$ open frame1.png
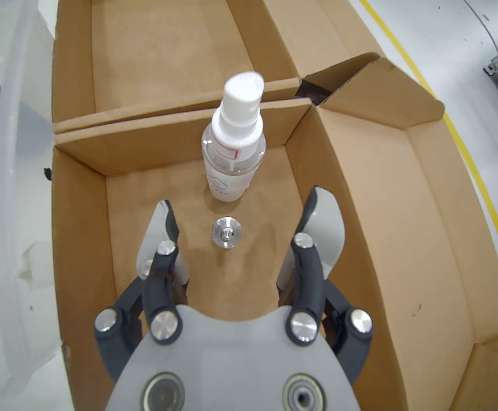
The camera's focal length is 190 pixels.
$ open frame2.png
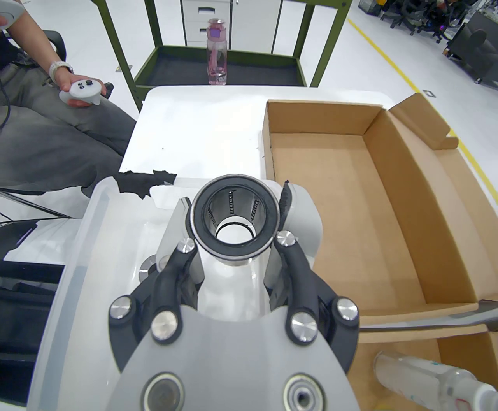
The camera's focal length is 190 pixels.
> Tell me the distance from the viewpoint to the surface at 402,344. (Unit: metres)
0.205
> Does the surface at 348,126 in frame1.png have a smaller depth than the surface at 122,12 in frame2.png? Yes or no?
Yes
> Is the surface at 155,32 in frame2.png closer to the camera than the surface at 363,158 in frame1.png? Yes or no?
No
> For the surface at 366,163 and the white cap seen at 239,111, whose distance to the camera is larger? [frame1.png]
surface at 366,163
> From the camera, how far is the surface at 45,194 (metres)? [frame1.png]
0.189
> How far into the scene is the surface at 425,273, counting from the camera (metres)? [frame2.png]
0.230
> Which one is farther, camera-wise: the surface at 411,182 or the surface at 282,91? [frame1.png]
surface at 411,182
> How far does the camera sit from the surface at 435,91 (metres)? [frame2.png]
1.699
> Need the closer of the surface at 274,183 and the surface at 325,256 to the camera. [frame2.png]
surface at 274,183
